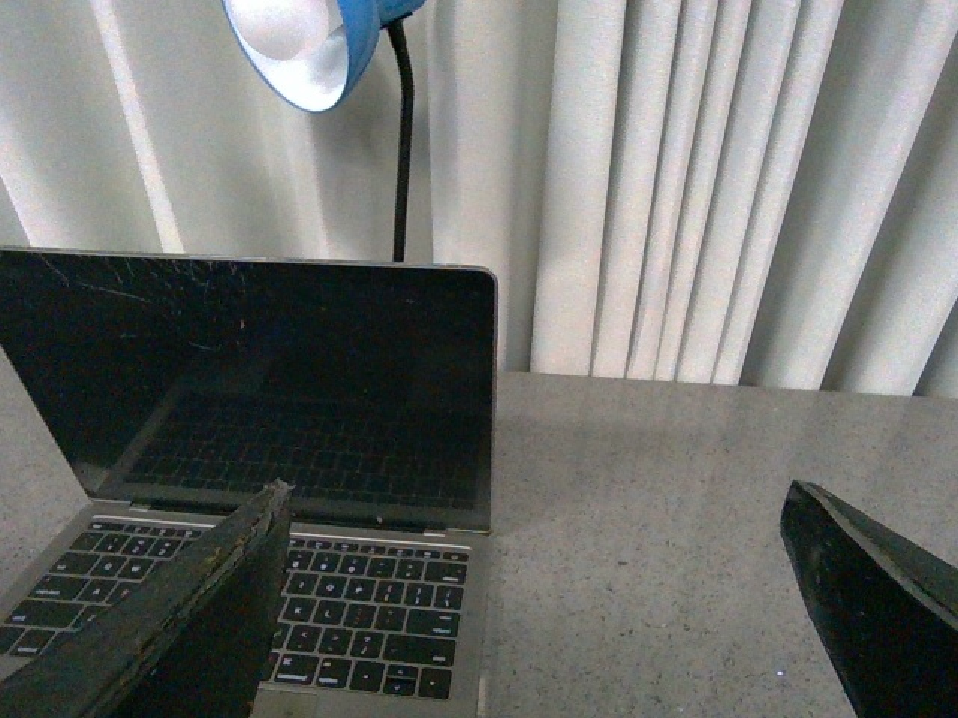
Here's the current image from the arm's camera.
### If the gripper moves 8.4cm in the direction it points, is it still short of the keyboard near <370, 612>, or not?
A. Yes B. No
A. Yes

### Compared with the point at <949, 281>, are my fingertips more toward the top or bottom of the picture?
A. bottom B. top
A. bottom

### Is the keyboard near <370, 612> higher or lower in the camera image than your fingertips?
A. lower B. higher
A. lower

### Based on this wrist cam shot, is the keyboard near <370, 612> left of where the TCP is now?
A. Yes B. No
A. Yes

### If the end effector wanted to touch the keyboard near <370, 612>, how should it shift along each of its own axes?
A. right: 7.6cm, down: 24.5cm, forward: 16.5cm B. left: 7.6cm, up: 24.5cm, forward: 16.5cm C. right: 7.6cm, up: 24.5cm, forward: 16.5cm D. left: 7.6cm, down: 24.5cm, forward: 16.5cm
D. left: 7.6cm, down: 24.5cm, forward: 16.5cm

